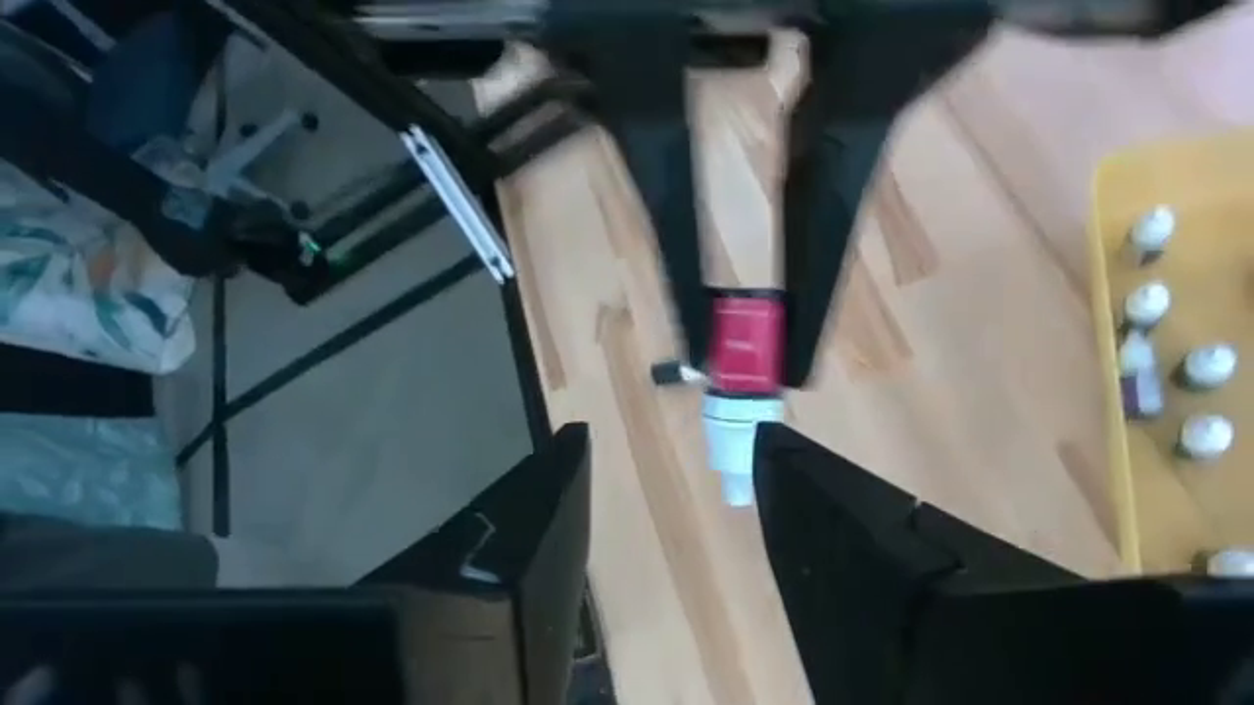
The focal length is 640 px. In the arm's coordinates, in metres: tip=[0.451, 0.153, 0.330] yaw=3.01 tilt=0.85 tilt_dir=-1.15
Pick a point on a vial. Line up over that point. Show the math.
Vial: at (745, 353)
Where the gripper would land: (741, 474)
Gap right in the picture ≈ 0.006 m
Gap up in the picture ≈ 0.023 m
Picture right, in the arm's axes = (cos(yaw), sin(yaw)) = (cos(3.01), sin(3.01)) = (-0.991, 0.131)
Picture up, in the arm's axes = (-sin(yaw), cos(yaw)) = (-0.131, -0.991)
Move = gap right × picture right + gap up × picture up = 0.006 × (-0.991, 0.131) + 0.023 × (-0.131, -0.991) = (-0.009, -0.022) m
Target = tip + move = (0.451, 0.153) + (-0.009, -0.022) = (0.442, 0.131) m
Distance to move = √((-0.009)² + (-0.022)²) = 0.024 m
Lined up before the move (within 0.02 m)? 0.024 ≥ 0.02, so no
